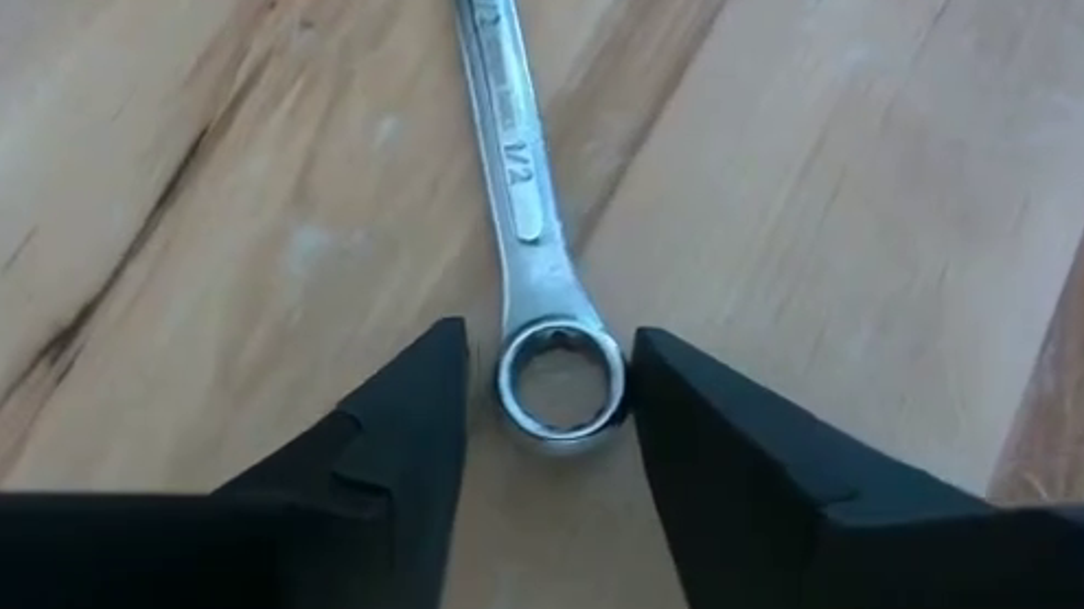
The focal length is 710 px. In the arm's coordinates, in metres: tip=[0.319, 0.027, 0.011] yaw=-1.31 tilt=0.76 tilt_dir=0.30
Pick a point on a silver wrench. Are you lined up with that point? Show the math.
Silver wrench: pixel (500, 97)
Going straight down, the gripper lands at: (548, 364)
Offset right in the picture: about -0.007 m
Offset up in the picture: about 0.046 m
Picture right, in the arm's axes = (cos(yaw), sin(yaw)) = (cos(-1.31), sin(-1.31)) = (0.258, -0.966)
Picture up, in the arm's axes = (-sin(yaw), cos(yaw)) = (0.966, 0.258)
Move = offset right * picture right + offset up * picture up = -0.007 * (0.258, -0.966) + 0.046 * (0.966, 0.258) = (0.043, 0.019) m
New position = tip + move = (0.319, 0.027) + (0.043, 0.019) = (0.362, 0.046) m
Length of the move = sqrt(0.043^2 + 0.019^2) = 0.047 m
Lined up (within 0.02 m)? 0.047 >= 0.02, so no
